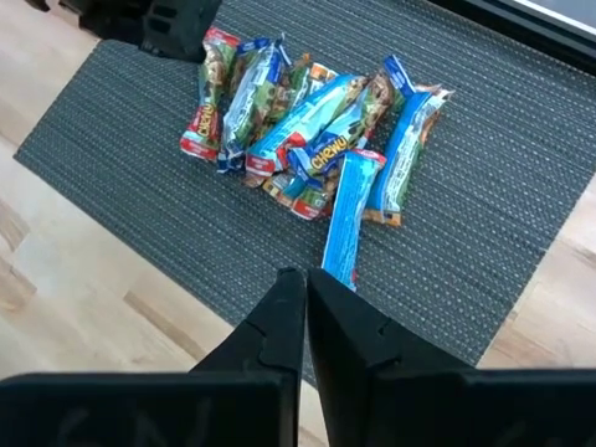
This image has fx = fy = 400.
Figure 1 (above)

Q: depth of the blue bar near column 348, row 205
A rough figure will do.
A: 329 mm
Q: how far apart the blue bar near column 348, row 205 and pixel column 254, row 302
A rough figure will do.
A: 118 mm
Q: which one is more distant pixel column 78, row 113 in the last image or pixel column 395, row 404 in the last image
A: pixel column 78, row 113 in the last image
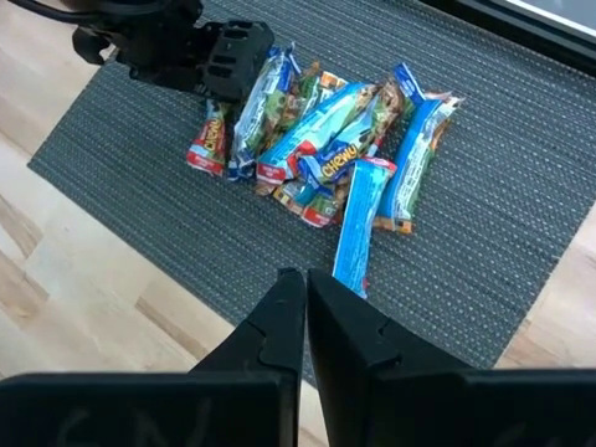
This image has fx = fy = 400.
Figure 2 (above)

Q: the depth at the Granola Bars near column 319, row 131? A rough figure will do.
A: 342 mm
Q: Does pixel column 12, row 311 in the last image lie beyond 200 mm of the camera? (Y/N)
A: Y
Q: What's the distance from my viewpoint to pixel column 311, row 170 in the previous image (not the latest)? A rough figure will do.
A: 331 mm
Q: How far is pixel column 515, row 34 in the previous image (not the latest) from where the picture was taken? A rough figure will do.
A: 378 mm
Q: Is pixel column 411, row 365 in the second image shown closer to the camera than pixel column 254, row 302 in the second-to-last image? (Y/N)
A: Y
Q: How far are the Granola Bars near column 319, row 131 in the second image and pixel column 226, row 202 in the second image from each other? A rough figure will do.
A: 112 mm
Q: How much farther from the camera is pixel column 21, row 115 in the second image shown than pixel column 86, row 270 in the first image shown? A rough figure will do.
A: 60 mm
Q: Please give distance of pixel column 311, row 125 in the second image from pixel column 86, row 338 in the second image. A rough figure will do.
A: 290 mm
